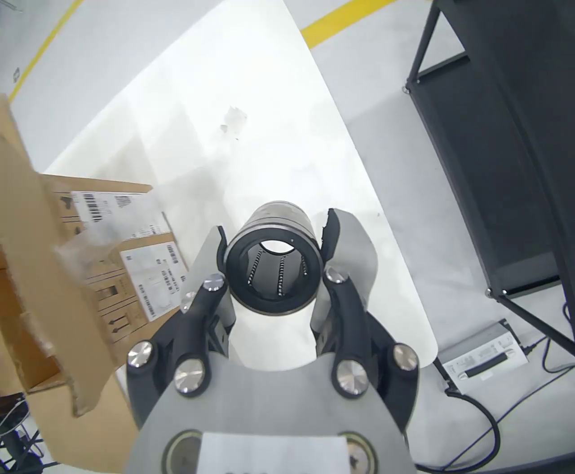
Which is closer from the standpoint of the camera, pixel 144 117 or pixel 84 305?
pixel 84 305

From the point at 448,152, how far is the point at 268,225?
3.001 ft

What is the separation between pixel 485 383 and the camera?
0.71m

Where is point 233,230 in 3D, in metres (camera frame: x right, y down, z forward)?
(-0.072, 0.002, 0.335)

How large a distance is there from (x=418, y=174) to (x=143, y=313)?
3.092 ft

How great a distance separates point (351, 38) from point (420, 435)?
1684 millimetres

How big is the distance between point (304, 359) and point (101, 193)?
1.219 feet

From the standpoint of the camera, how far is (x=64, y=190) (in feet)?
0.78

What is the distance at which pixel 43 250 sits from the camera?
0.586ft

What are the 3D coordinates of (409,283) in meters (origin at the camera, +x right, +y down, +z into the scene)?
(0.164, 0.068, 0.263)

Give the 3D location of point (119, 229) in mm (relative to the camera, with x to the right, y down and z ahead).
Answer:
(-176, 0, 233)

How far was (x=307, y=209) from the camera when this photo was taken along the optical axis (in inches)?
11.61

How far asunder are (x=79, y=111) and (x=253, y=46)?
6.101 ft

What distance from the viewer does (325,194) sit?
286 mm

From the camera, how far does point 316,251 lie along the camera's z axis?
9.9 cm

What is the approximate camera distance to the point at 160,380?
0.07 metres

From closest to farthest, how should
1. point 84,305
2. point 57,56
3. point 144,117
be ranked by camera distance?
1. point 84,305
2. point 144,117
3. point 57,56

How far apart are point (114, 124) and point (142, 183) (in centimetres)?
15.5

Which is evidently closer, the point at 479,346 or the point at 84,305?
the point at 84,305

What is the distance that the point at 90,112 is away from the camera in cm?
138.4

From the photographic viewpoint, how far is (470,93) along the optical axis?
0.68 m

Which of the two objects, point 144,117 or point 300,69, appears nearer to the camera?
point 300,69

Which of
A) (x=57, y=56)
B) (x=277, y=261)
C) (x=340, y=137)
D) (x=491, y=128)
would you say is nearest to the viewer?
(x=277, y=261)
